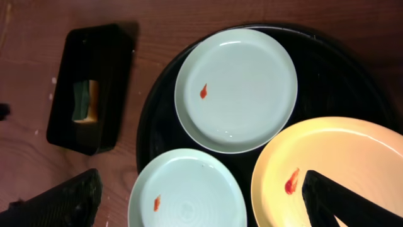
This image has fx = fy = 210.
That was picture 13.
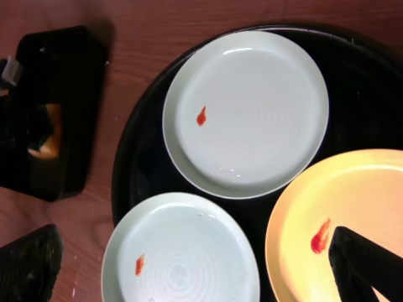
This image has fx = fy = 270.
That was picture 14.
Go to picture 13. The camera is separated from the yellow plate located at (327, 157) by 24.4 cm.
